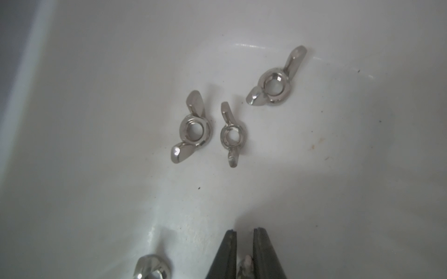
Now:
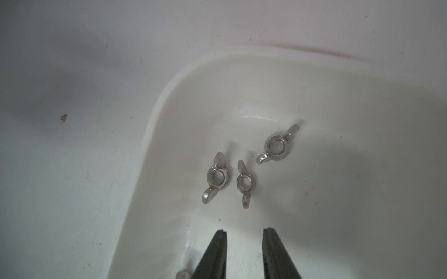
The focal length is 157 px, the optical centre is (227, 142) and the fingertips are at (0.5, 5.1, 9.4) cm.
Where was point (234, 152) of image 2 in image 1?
[216, 98]
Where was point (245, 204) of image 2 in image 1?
[231, 163]
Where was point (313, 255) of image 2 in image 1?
[321, 224]
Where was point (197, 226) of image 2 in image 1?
[169, 197]
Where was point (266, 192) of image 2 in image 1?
[260, 147]
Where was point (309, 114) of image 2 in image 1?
[316, 40]
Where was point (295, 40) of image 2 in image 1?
out of view
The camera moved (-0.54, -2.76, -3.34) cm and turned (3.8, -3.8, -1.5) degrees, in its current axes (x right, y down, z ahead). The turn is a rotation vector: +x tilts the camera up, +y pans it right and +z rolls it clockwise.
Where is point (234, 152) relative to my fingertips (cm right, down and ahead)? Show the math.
Match in image 1: (216, 98)
Lens distortion: small
Corrected for the turn = (216, 98) rotated by (-3.8, 3.8, 1.5) degrees = (228, 109)
Shift in y = 109 - 152 = -43 px
Pixels from centre = 109 - 142 = -33 px
Depth = (focal length * move down - pixels from centre * move ahead) / shift = (157 * (-2.76) - (-33) * (-3.34)) / (-43) = (-433.32 - 110.22) / (-43) = -543.54 / (-43) = 12.6 cm
Right of the camera = (x - centre x) * depth / focal length = (234 - 227) * 12.6 / 157 = 0.6 cm
Down from the camera = (y - centre y) * depth / focal length = (152 - 142) * 12.6 / 157 = 0.8 cm
From the fingertips = (right, down, depth) - fingertips = (0.6, 0.8, 12.6) - (0.5, 5.1, 9.4) = (0.1, -4.3, 3.2) cm
Is that point where the fingertips would close? no
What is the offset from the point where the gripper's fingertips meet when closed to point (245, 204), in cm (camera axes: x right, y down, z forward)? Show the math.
Match in image 1: (231, 163)
Lens distortion: small
Corrected for the turn = (231, 163) rotated by (-3.8, 3.8, 1.5) degrees = (241, 174)
Shift in y = 174 - 204 = -30 px
Pixels from centre = 174 - 142 = 32 px
Depth = (focal length * move down - pixels from centre * move ahead) / shift = (157 * (-2.76) - 32 * (-3.34)) / (-30) = (-433.32 - (-106.88)) / (-30) = -326.44 / (-30) = 10.9 cm
Right of the camera ≈ 1.2 cm
Down from the camera ≈ 4.1 cm
From the fingertips = (right, down, depth) - fingertips = (1.2, 4.1, 10.9) - (0.5, 5.1, 9.4) = (0.7, -1.0, 1.5) cm
Is that point where the fingertips would close? no
